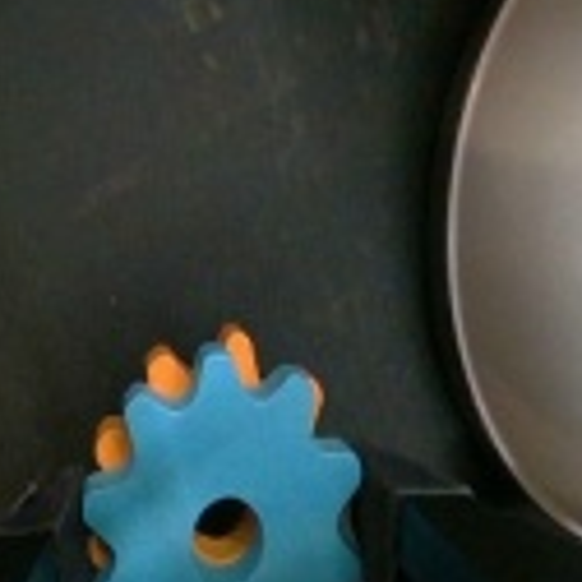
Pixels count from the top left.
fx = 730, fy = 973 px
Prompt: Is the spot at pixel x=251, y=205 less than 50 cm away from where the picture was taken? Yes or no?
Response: Yes.

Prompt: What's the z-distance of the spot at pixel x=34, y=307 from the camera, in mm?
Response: 175 mm.

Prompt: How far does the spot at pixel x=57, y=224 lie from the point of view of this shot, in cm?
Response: 17.7 cm.

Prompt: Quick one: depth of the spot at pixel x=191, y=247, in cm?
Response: 18.5 cm.

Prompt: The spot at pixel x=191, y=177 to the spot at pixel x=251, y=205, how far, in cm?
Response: 1.6 cm.

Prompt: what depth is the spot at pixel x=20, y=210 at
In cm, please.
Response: 17.5 cm.

